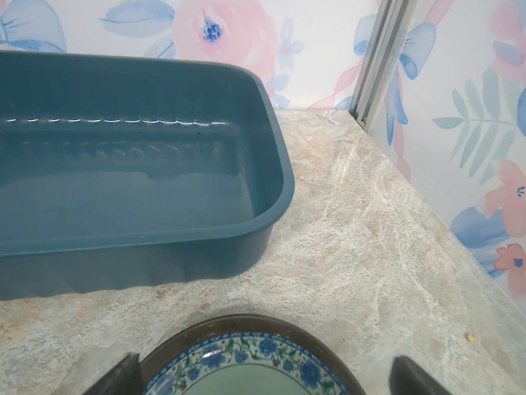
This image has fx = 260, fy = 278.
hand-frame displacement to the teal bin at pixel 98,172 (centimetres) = left 17.8, then up 0.8, then forward 19.5
